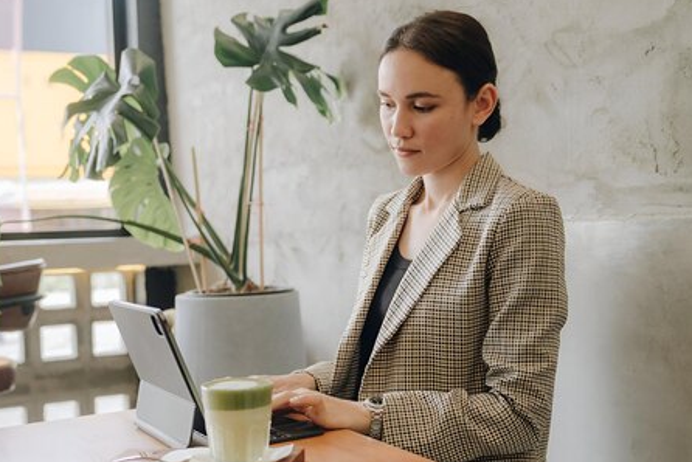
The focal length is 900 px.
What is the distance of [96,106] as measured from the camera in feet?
8.78

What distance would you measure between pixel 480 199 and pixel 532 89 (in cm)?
60

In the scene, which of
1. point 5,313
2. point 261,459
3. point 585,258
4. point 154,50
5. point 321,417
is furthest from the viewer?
point 154,50

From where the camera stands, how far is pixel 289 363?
270 cm

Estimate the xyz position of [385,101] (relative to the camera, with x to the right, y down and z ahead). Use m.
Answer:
(0.07, -0.22, 1.53)

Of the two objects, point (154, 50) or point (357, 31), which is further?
point (154, 50)

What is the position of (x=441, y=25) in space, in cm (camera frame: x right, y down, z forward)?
(16, -34, 147)

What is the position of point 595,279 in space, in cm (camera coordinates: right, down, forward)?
(47, 9, 170)

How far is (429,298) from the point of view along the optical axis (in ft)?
4.57

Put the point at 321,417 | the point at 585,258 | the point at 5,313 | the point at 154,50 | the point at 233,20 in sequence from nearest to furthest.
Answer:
the point at 321,417 < the point at 585,258 < the point at 233,20 < the point at 5,313 < the point at 154,50

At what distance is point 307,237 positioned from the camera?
2967mm

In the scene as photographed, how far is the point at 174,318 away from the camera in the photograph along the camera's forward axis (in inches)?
124

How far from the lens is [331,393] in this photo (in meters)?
1.54

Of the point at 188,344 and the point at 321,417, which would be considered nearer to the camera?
the point at 321,417

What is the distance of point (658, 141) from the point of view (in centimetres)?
162

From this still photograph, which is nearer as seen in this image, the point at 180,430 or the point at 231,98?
the point at 180,430

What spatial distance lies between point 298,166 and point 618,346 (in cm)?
157

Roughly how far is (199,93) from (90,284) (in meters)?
0.97

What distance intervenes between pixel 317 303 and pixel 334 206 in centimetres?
34

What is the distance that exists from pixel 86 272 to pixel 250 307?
5.10 feet

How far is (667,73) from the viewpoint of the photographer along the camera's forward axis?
1.59 m

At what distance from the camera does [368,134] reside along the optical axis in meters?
2.63

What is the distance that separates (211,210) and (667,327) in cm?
242
